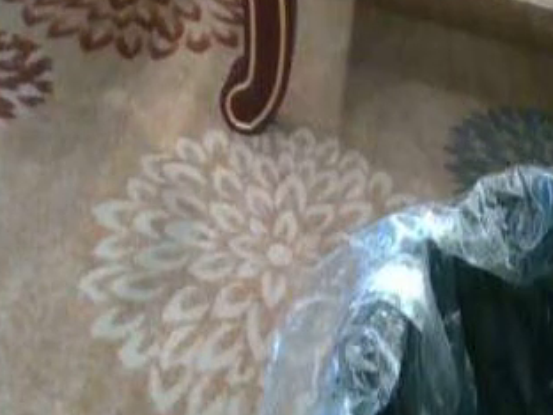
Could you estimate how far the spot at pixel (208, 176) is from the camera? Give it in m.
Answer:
Close to 0.765m.
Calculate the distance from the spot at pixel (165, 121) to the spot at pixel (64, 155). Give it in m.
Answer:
That's roughly 0.143m.
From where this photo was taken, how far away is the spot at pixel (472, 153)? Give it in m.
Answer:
The depth is 0.878m.
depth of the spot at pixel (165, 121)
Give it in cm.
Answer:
Around 82.9cm.
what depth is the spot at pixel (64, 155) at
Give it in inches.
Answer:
It's 29.8in away.
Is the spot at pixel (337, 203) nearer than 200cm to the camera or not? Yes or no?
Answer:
yes
